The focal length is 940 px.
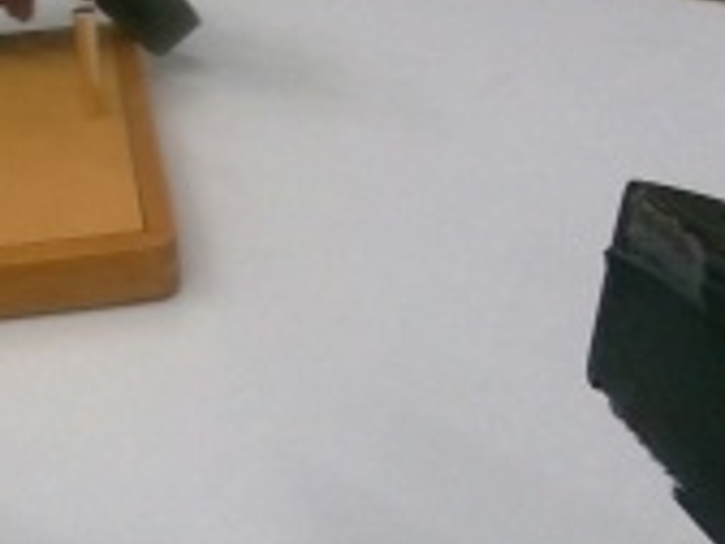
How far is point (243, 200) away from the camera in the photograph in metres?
0.32

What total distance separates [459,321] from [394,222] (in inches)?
1.99

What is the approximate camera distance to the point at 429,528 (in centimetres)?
22.0

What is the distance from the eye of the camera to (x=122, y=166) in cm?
30.4

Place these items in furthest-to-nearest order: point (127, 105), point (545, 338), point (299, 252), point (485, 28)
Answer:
point (485, 28)
point (127, 105)
point (299, 252)
point (545, 338)

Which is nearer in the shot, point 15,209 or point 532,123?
point 15,209

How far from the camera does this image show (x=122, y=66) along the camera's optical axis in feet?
1.20

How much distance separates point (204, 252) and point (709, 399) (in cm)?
22.0

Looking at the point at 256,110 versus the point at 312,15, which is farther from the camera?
the point at 312,15

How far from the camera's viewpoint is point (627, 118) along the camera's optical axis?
1.247 feet

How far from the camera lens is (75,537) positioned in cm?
20.7

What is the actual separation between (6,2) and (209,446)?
0.704 ft

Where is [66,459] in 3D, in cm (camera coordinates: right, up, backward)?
(-7.2, -4.6, -22.4)

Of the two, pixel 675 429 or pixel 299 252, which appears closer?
pixel 675 429

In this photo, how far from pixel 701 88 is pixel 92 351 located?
0.27m

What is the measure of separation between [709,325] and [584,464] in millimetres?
156

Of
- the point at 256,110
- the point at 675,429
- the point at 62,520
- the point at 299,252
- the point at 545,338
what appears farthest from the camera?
the point at 256,110

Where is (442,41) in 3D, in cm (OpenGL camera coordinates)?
(3.4, 10.5, -43.7)

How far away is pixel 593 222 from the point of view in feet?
1.05

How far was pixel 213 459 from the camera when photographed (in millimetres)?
229

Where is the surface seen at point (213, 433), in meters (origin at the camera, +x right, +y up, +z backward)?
(-0.037, -0.040, -0.236)

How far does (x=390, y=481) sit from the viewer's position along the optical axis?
0.23 meters

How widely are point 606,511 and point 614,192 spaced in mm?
138
